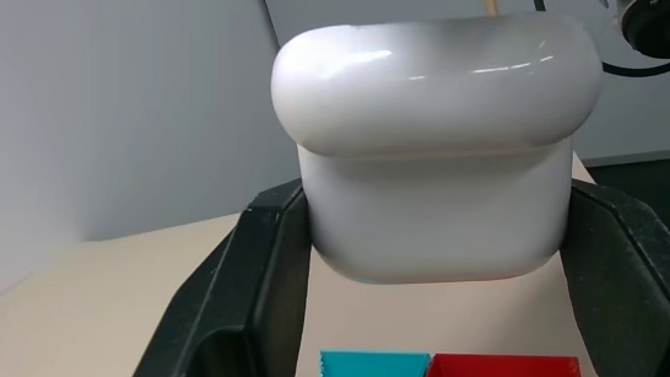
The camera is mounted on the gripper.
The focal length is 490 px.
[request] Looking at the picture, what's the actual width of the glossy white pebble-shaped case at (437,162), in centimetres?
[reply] Roughly 4.6 cm.
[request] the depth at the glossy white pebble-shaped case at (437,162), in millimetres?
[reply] Roughly 80 mm.
